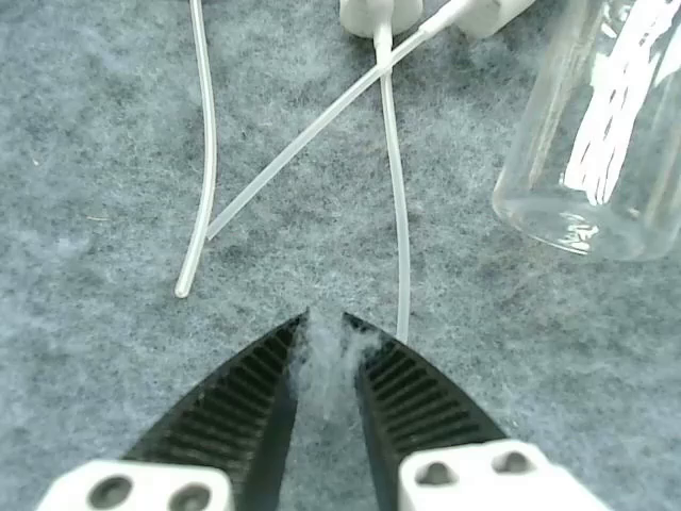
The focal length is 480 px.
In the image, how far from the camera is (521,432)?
13.4 cm

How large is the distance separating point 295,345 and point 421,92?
3.31 inches

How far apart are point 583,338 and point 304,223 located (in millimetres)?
86

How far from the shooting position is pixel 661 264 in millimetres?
137

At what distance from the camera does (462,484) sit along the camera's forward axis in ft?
0.234

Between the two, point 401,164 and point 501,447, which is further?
point 401,164

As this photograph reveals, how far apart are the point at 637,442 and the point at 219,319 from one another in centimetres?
12.2

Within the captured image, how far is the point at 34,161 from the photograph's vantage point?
147 mm

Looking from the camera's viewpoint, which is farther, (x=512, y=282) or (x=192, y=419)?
(x=512, y=282)

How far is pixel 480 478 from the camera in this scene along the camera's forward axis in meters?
0.072

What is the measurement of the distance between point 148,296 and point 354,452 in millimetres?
74

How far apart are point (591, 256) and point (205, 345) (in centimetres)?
11.4

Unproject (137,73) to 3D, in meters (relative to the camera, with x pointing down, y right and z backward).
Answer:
(-0.056, -0.063, -0.149)

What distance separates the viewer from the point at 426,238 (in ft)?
0.461

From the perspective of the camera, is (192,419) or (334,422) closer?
(192,419)

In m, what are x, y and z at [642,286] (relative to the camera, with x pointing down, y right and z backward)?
(0.009, 0.086, -0.137)

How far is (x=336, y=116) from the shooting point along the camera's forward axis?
0.145m

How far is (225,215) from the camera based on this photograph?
0.143 meters

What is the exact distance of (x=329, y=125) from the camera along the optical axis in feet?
0.476

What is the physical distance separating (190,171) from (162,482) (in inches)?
3.78

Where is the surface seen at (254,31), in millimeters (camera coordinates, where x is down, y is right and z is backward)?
(-69, -27, -150)
